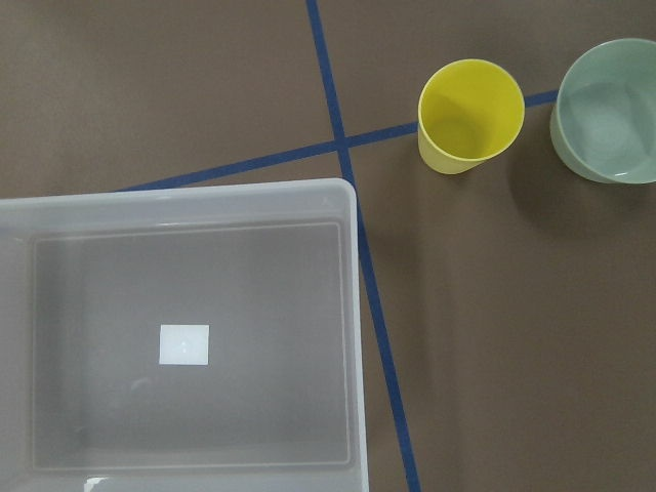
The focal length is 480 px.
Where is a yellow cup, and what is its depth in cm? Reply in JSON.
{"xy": [469, 101], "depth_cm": 40.8}
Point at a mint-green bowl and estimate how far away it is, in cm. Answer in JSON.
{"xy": [605, 110], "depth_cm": 42.3}
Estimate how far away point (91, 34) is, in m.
0.468
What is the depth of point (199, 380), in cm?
42.7
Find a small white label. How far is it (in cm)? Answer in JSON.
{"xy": [182, 342], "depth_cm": 43.1}
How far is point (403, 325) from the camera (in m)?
0.419
